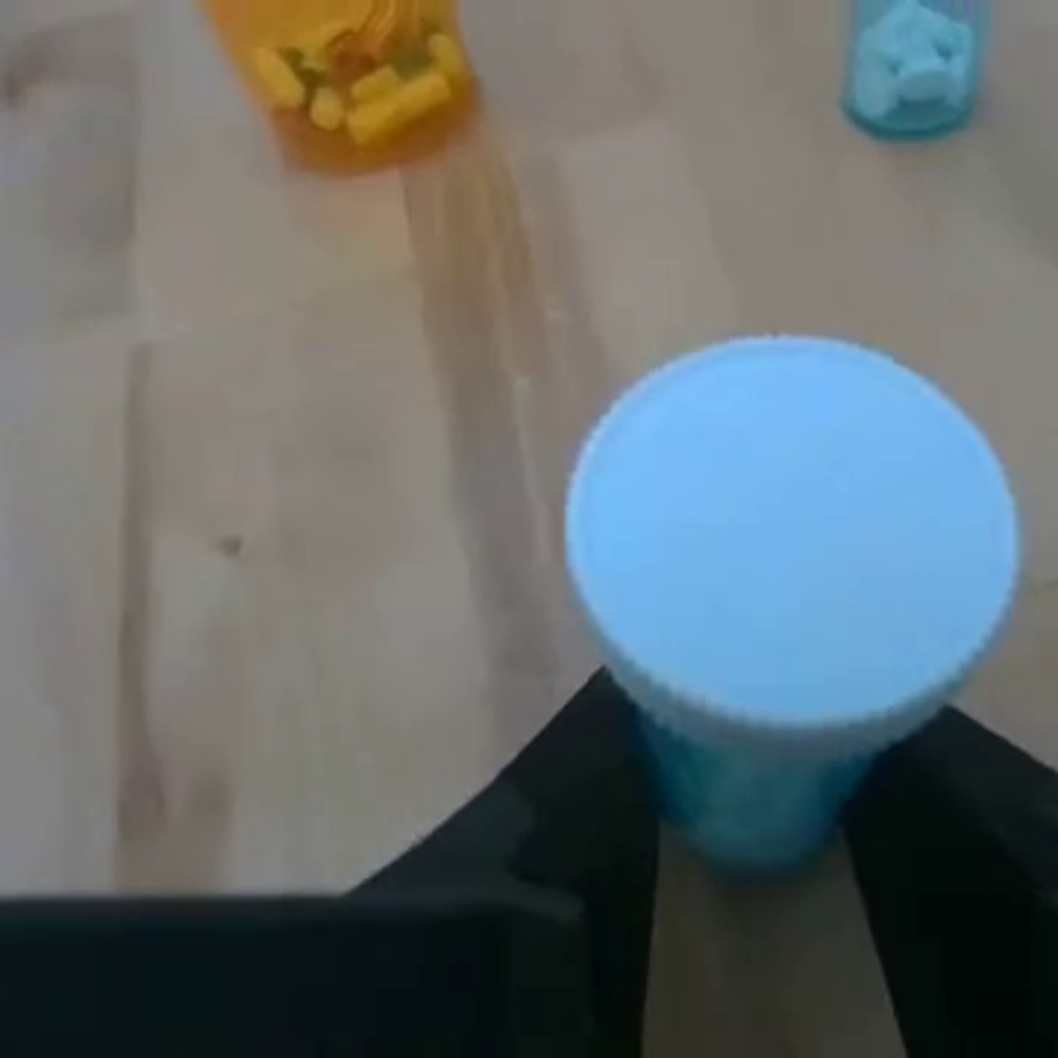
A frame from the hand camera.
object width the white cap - 25 mm.
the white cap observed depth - 55 mm.
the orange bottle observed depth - 152 mm.
